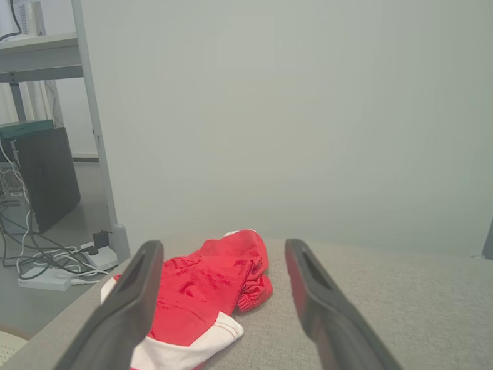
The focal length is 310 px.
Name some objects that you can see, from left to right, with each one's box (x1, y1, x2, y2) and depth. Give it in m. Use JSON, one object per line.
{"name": "white power strip", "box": [18, 267, 74, 291], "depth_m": 1.115}
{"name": "white power strip", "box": [81, 242, 118, 271], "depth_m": 1.244}

